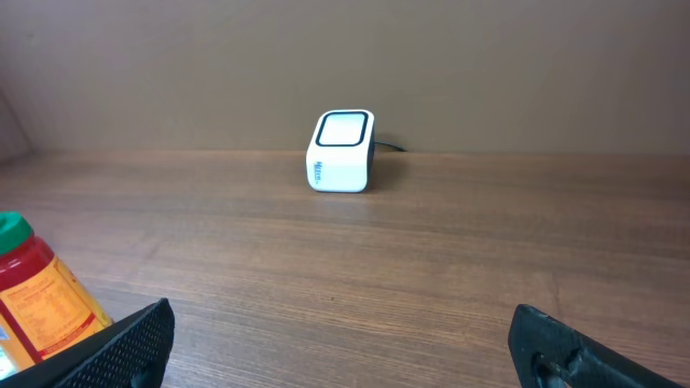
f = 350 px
Prompt: Could you check if the spot at pixel (323, 102) is closer to the camera than 100 centimetres? Yes or no?
Response: yes

Prompt: Could you check if the spot at pixel (242, 106) is closer to the camera than 40 centimetres? Yes or no?
Response: no

Prompt: Could you check if the spot at pixel (378, 322) is closer to the camera than 20 centimetres? Yes or no?
Response: no

Prompt: Could you check if the spot at pixel (478, 345) is closer to the camera than 10 centimetres? Yes or no?
Response: no

